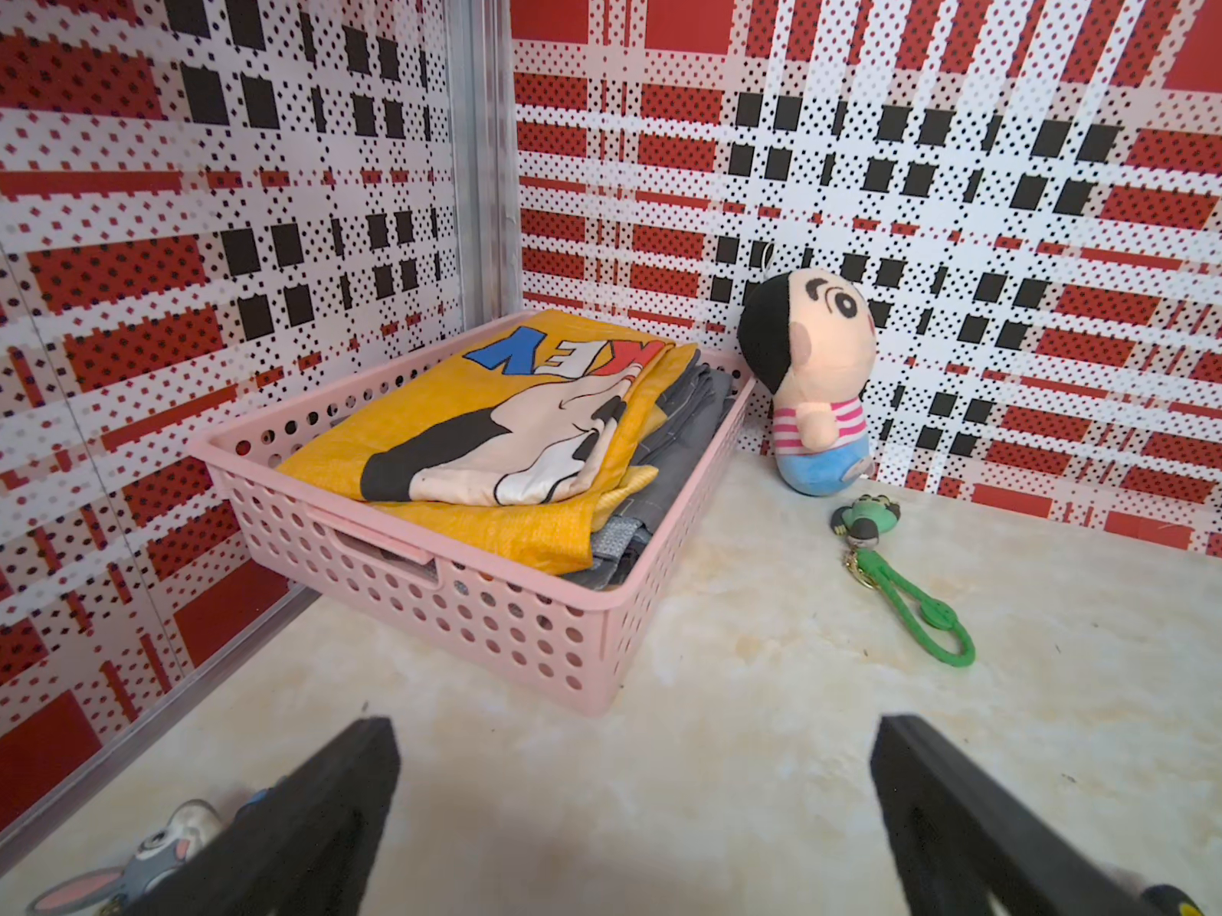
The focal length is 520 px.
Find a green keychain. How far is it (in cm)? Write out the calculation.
Location: (863, 521)
Edges: (854, 502), (940, 660)
Span in pixels = √((940 − 854)² + (660 − 502)²) = 180 px
True span ≈ 12.3 cm
Distance = focal length × true span / span in pixels = 520 × 12.3 / 180 = 35.5 cm
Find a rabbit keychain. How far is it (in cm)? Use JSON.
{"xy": [127, 879], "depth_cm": 16.3}
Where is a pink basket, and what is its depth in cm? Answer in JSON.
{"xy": [551, 633], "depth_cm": 23.2}
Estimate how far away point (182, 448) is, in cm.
27.8
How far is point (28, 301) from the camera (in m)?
0.207
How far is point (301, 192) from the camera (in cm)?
31.5
